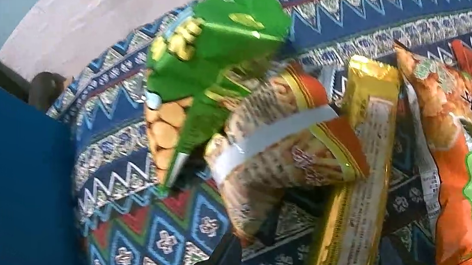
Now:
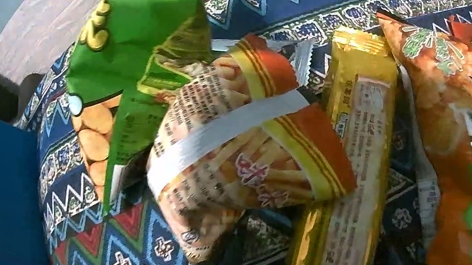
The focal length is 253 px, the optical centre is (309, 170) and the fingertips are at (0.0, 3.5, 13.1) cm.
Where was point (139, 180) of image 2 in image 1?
[187, 170]
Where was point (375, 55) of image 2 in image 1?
[381, 79]
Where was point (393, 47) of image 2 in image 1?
[406, 71]
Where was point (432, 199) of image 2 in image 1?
[434, 185]
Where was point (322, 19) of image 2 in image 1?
[339, 47]
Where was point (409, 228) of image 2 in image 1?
[407, 212]
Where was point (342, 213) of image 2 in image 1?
[360, 191]
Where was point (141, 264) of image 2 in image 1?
[186, 240]
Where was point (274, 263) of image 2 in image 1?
[303, 237]
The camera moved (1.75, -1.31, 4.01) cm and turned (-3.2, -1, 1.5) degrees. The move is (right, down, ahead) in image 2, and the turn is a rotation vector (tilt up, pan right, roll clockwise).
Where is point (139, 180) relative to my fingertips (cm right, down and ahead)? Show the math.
Match in image 1: (187, 170)
Lens distortion: too large to triangulate
Estimated depth ≈ 12.3 cm
Right of the camera ≈ -9.9 cm
Down from the camera ≈ 0.6 cm
Offset = (right, down, depth) - fingertips = (-9.9, 0.6, 12.3) - (0.0, 3.5, 13.1) = (-9.9, -2.9, -0.8) cm
Between the fingers? no
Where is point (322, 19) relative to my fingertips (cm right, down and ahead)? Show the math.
Match in image 1: (339, 47)
Lens distortion: too large to triangulate
Estimated depth ≈ 15.0 cm
Right of the camera ≈ 0.9 cm
Down from the camera ≈ -10.3 cm
Offset = (right, down, depth) - fingertips = (0.9, -10.3, 15.0) - (0.0, 3.5, 13.1) = (0.9, -13.8, 1.9) cm
Between the fingers? no
